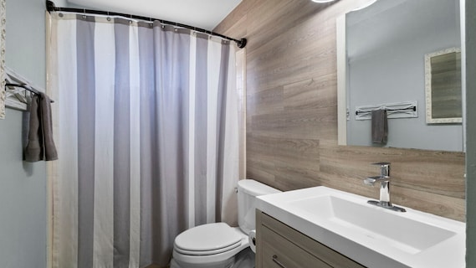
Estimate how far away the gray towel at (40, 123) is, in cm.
104.6
